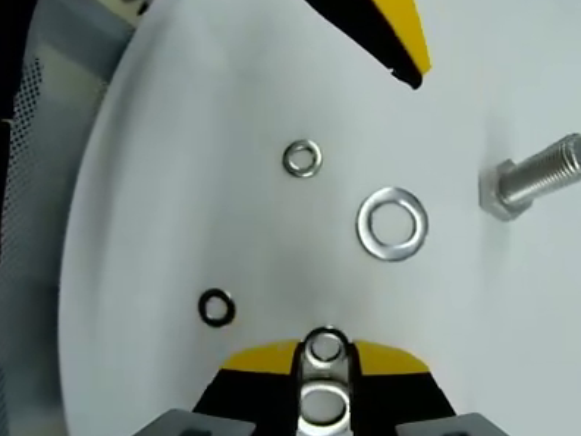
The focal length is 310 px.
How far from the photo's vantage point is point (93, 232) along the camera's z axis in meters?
0.15

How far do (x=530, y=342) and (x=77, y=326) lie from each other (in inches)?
10.40

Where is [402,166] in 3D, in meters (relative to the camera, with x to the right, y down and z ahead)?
(0.056, -0.026, 0.148)

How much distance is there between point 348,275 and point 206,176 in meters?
0.09

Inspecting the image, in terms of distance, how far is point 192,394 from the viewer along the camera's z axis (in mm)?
137

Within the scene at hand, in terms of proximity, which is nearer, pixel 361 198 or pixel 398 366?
pixel 398 366

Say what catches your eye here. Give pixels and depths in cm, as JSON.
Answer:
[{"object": "gripped washer", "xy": [326, 386], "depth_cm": 13.2}]

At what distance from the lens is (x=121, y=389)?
14.0cm

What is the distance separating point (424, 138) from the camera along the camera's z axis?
0.490 ft

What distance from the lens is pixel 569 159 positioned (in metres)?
0.08

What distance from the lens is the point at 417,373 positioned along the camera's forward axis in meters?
0.08

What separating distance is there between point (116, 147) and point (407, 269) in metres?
0.17

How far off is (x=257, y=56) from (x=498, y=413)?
252mm

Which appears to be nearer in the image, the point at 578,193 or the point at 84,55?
the point at 578,193

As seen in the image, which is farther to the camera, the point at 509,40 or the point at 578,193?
the point at 509,40

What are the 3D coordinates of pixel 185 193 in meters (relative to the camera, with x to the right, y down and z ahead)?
(-0.054, -0.012, 0.154)

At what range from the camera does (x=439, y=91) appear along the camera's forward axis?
15.3 centimetres

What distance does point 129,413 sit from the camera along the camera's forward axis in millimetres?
137
